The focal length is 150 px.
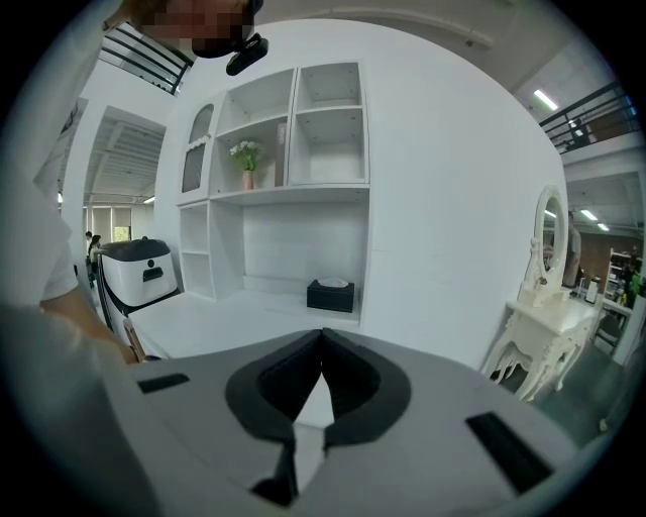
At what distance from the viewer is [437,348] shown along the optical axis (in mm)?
692

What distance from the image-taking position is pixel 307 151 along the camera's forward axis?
62.9cm

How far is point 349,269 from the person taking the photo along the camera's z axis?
2.440 ft

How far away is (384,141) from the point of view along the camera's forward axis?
1.974ft

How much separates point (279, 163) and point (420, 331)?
1048mm

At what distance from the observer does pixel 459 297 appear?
63.2 centimetres

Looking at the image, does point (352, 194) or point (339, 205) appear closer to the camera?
point (352, 194)

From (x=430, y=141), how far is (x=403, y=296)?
78.2 centimetres

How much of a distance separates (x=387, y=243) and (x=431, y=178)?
1.266 ft

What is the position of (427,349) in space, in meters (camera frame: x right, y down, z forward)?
(0.613, 0.546, 0.705)

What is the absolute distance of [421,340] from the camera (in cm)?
70.6

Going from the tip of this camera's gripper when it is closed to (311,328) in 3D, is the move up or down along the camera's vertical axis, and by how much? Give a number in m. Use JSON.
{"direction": "down", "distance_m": 0.210}

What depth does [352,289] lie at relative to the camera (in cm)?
63.8

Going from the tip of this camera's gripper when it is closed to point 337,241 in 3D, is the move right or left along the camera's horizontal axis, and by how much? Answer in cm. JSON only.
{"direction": "right", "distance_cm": 8.1}

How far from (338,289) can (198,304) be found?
0.691 metres

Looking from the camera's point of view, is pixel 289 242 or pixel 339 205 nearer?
pixel 339 205

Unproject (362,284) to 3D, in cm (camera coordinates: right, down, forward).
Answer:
(15.8, 10.9, 58.0)

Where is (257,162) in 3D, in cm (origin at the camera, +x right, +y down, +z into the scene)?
(-32.3, -47.4, 66.1)

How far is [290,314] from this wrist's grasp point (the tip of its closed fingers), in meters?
0.556

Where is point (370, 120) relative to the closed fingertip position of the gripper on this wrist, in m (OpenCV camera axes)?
(0.176, -0.527, 0.308)

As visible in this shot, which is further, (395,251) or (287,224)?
(287,224)

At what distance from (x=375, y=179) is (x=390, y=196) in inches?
4.07

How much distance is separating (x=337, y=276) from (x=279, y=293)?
0.340 metres

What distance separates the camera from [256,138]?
0.590 m

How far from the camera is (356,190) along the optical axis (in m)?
0.493
